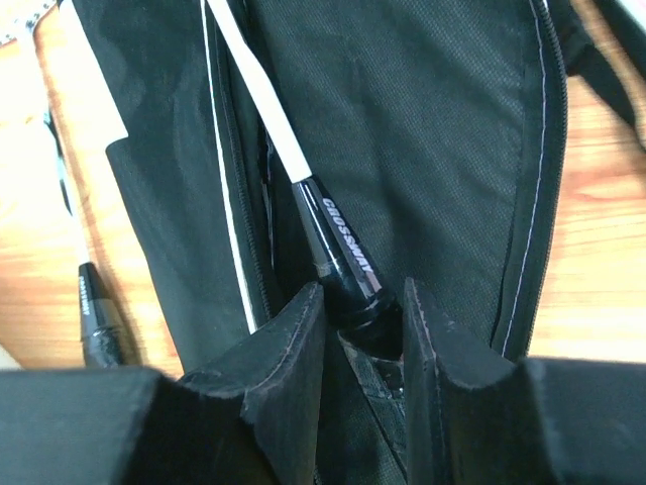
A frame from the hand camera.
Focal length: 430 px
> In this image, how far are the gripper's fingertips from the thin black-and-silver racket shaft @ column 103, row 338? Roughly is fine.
184 mm
